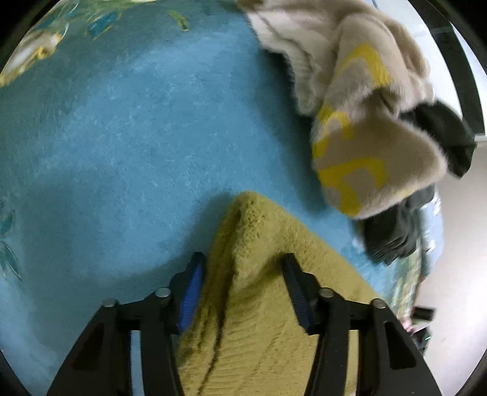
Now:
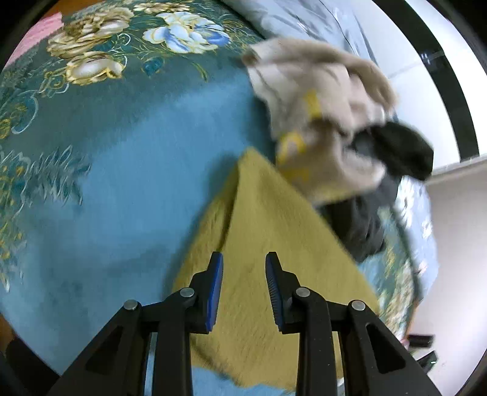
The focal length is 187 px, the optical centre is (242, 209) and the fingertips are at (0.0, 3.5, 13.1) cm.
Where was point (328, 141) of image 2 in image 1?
[382, 121]
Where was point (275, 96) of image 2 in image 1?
[298, 49]
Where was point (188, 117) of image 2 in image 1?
[157, 85]
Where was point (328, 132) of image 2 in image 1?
[379, 110]
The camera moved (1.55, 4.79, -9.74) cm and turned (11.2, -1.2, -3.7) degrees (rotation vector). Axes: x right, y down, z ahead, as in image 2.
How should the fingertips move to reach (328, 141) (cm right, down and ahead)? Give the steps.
In image 1: (382, 121)
Lens distortion: too large to triangulate
Depth by eye ~ 18.8 cm
Right of the camera ~ 9.9 cm
Down from the camera ~ -7.8 cm
Offset = (right, down, depth) - fingertips = (9.9, -7.8, 18.8) - (0.0, 3.5, 13.1) = (9.9, -11.3, 5.7) cm
Between the fingers? no
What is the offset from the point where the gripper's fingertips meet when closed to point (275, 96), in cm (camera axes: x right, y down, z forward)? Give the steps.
In image 1: (298, 49)
Lens distortion: too large to triangulate
Depth by eye ~ 26.3 cm
Right of the camera ~ 5.3 cm
Down from the camera ~ -18.4 cm
Offset = (right, down, depth) - fingertips = (5.3, -18.4, 26.3) - (0.0, 3.5, 13.1) = (5.3, -21.9, 13.2) cm
Between the fingers? no
